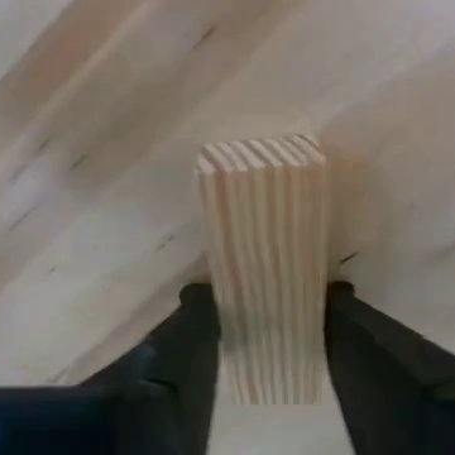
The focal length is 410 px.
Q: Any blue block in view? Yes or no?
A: No.
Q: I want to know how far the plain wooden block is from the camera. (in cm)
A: ~8.3 cm.
